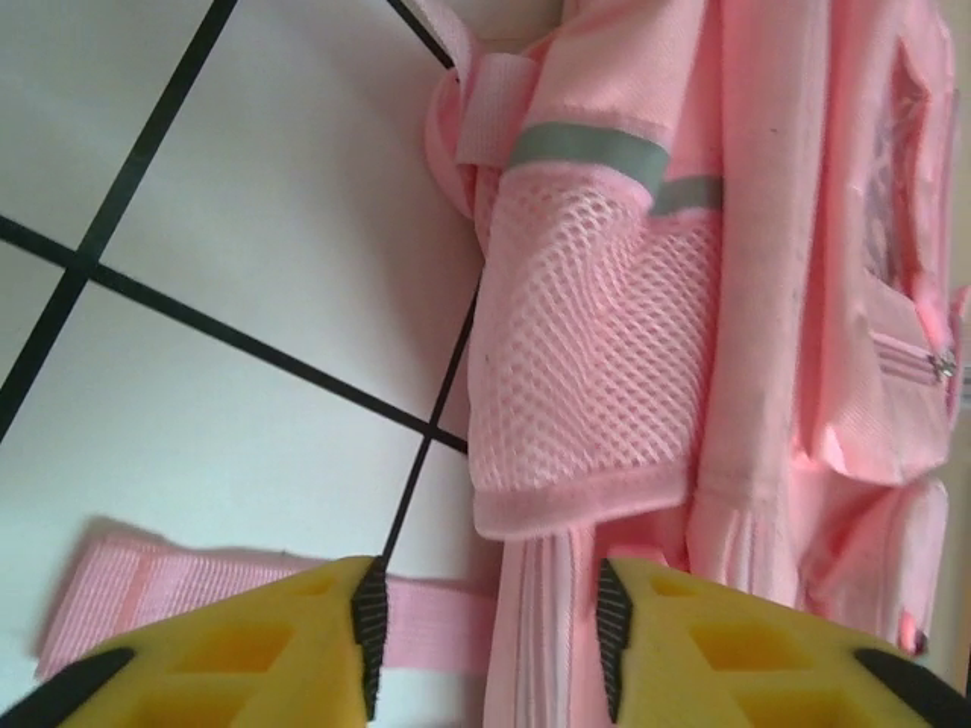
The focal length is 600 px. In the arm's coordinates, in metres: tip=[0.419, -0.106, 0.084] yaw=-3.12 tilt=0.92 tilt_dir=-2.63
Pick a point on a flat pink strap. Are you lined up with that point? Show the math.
Flat pink strap: at (182, 584)
Spot straight below the gripper: (254, 494)
Error right in the image ≈ -0.016 m
Error up in the image ≈ -0.017 m
Image right, in the arm's axes = (cos(yaw), sin(yaw)) = (cos(-3.12), sin(-3.12)) = (-1.000, -0.022)
Image up, in the arm's axes = (-sin(yaw), cos(yaw)) = (0.022, -1.000)
Move = error right · image right + error up · image up = -0.016 · (-1.000, -0.022) + (-0.017) · (0.022, -1.000) = (0.016, 0.017) m
Goal = tip + move = (0.419, -0.106) + (0.016, 0.017) = (0.435, -0.089) m
Length of the move = √(0.016² + 0.017²) = 0.023 m
Lined up (within 0.02 m)? 0.023 ≥ 0.02, so no
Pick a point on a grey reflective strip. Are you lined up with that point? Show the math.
Grey reflective strip: at (584, 149)
Spot straight below the gripper: (254, 494)
Error right in the image ≈ 0.040 m
Error up in the image ≈ 0.076 m
Image right, in the arm's axes = (cos(yaw), sin(yaw)) = (cos(-3.12), sin(-3.12)) = (-1.000, -0.022)
Image up, in the arm's axes = (-sin(yaw), cos(yaw)) = (0.022, -1.000)
Move = error right · image right + error up · image up = 0.040 · (-1.000, -0.022) + 0.076 · (0.022, -1.000) = (-0.038, -0.077) m
Goal = tip + move = (0.419, -0.106) + (-0.038, -0.077) = (0.381, -0.183) m
Length of the move = √((-0.038)² + (-0.077)²) = 0.086 m
Lined up (within 0.02 m)? 0.086 ≥ 0.02, so no
